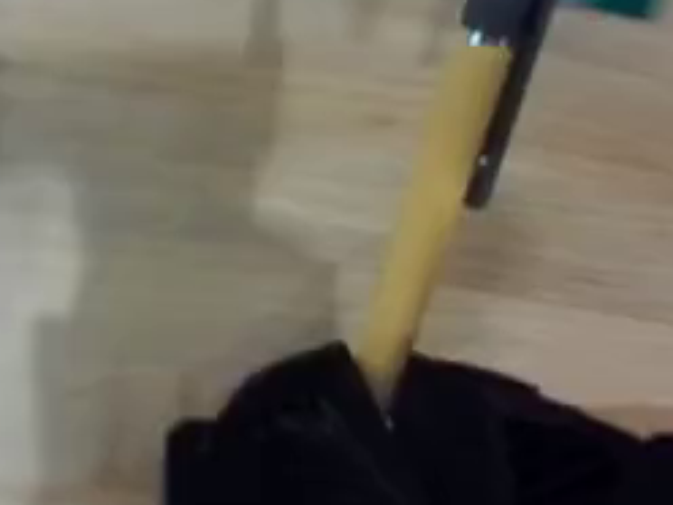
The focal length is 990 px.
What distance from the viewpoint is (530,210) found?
39.5 cm

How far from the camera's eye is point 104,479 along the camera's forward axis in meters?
0.343

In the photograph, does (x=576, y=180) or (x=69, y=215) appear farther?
(x=576, y=180)

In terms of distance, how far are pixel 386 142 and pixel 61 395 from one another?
0.150 metres

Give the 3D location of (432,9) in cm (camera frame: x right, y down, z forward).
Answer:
(3.3, -8.8, 37.8)

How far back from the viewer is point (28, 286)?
332mm

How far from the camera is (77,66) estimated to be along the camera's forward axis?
1.098ft

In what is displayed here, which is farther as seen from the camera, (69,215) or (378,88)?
(378,88)

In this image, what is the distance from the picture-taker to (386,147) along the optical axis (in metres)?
0.375

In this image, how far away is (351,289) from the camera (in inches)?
14.69

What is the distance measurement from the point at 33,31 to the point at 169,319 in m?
0.111

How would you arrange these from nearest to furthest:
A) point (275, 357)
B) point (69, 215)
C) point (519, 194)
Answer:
point (69, 215) < point (275, 357) < point (519, 194)

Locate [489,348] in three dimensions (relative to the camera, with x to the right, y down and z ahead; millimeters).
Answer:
(57, 37, 393)

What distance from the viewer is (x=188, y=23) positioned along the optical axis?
1.140 ft

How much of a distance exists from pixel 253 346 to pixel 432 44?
128 millimetres

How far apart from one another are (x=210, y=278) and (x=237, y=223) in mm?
22

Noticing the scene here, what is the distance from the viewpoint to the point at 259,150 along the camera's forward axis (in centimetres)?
35.8

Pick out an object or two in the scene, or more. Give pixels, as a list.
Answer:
- yellowish-tan pen (427,215)
